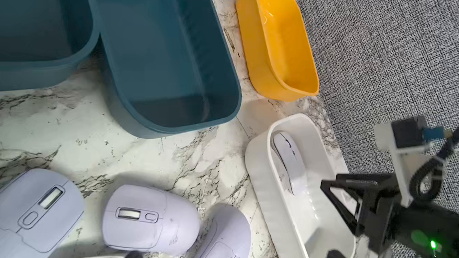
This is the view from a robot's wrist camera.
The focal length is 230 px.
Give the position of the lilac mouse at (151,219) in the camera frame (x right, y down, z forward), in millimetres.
(-75, 82, 225)
